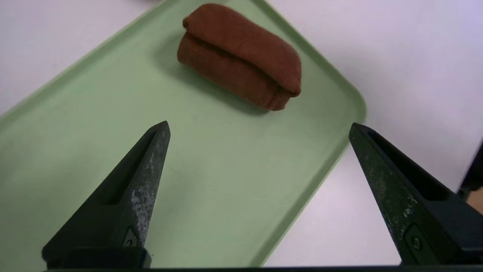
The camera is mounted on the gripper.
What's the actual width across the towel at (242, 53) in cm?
6.6
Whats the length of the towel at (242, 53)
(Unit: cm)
12.1
